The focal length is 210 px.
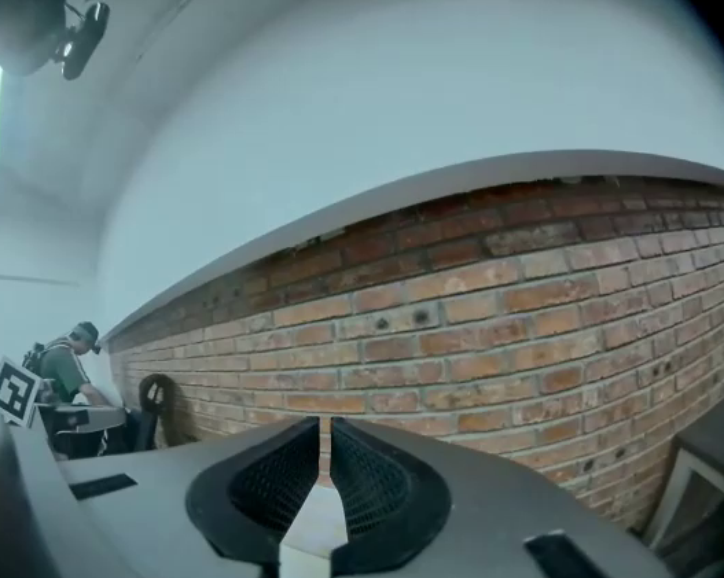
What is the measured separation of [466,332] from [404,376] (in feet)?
0.522

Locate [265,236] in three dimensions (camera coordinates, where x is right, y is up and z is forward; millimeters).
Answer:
(-206, 118, 421)

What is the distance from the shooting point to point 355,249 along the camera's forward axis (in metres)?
0.501

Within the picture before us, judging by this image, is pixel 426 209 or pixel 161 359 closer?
pixel 426 209

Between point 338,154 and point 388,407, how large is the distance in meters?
0.544

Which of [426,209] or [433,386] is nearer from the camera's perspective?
[433,386]

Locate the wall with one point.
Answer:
(59, 306)

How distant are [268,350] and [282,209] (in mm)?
386

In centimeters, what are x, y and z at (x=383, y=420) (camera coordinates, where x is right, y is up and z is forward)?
(5.8, -29.8, 42.1)

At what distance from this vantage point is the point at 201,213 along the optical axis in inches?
19.78

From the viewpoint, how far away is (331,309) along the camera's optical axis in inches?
19.61

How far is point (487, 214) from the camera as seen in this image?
0.425 metres

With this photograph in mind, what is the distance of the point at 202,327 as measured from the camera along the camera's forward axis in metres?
0.646

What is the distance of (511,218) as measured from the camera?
40.9 cm

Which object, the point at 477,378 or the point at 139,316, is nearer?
the point at 477,378

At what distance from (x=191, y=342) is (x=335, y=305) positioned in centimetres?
67.2

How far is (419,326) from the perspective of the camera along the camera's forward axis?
0.436 metres

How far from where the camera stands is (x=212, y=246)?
0.462 meters
